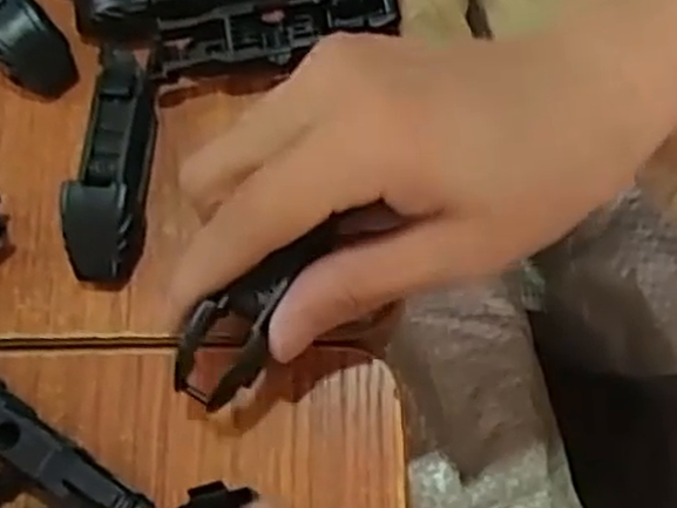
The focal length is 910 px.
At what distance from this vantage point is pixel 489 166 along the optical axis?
210mm

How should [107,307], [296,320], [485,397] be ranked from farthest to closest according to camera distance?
1. [485,397]
2. [107,307]
3. [296,320]

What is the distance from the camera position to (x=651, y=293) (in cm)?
35.4

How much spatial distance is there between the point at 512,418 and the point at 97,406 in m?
0.161

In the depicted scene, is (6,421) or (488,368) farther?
(488,368)

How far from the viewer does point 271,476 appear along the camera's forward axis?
0.240 metres

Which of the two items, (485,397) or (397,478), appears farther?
(485,397)

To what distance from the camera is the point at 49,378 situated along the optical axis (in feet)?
0.825

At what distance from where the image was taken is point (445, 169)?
0.676 feet

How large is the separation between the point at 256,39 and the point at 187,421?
114mm

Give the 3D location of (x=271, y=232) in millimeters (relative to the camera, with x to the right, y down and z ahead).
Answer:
(-16, -5, 216)

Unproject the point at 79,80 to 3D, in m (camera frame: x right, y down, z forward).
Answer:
(-0.078, -0.052, 0.279)

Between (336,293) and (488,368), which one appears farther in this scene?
(488,368)

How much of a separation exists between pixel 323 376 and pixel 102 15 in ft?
0.409

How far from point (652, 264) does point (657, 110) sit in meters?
0.132

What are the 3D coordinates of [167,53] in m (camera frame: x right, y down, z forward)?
(-0.051, -0.060, 0.279)

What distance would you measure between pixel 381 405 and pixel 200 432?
50mm

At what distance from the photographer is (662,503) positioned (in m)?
0.465

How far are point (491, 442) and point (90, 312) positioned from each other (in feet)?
0.527

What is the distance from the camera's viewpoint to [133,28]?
27.4 cm

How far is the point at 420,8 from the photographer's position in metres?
0.341

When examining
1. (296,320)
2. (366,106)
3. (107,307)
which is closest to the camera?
(366,106)

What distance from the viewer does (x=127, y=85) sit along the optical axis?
0.263m
